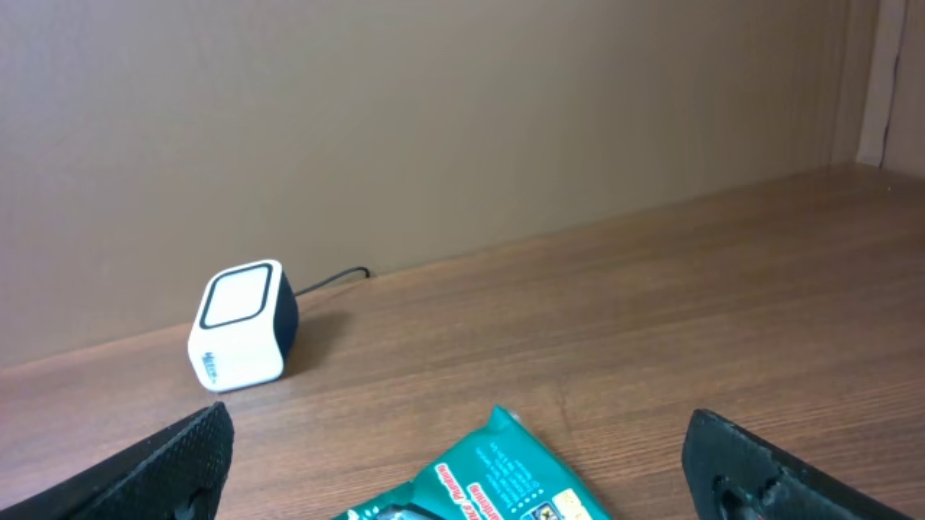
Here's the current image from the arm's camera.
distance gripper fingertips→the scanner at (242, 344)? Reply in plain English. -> The scanner at (242, 344) sits 0.416 metres from the gripper's fingertips.
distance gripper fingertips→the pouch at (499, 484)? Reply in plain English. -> The pouch at (499, 484) sits 0.196 metres from the gripper's fingertips.
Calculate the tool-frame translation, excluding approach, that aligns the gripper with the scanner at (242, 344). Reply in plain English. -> The alignment correction needed for the scanner at (242, 344) in gripper coordinates is 0.211 metres left and 0.192 metres down.
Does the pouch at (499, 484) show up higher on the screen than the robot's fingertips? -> No.
